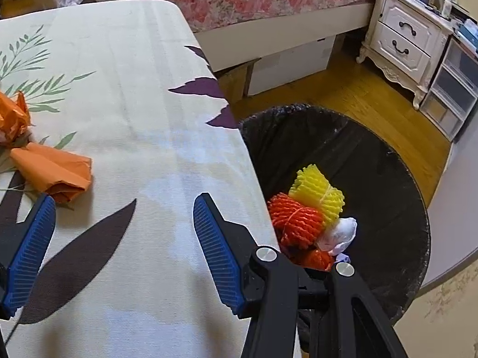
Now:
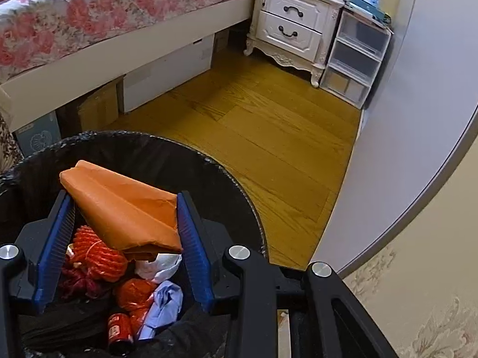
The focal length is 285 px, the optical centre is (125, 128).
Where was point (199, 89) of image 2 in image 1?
[316, 87]
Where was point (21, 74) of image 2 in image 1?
hidden
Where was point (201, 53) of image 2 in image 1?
[321, 52]
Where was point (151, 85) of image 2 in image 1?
[276, 74]
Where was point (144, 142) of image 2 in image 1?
[344, 124]
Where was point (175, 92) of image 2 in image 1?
[294, 85]
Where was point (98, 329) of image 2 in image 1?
hidden
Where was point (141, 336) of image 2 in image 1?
hidden
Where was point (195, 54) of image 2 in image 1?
[317, 52]
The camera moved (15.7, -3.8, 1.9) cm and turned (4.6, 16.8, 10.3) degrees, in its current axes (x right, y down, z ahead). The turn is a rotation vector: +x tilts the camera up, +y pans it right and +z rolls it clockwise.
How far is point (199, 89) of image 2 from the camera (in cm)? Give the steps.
Match in image 1: (316, 87)
Lens distortion: too large to triangulate
Depth ~ 140.7 cm
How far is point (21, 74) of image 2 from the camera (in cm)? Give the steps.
Match in image 1: hidden, so can't triangulate
Depth ~ 74.6 cm
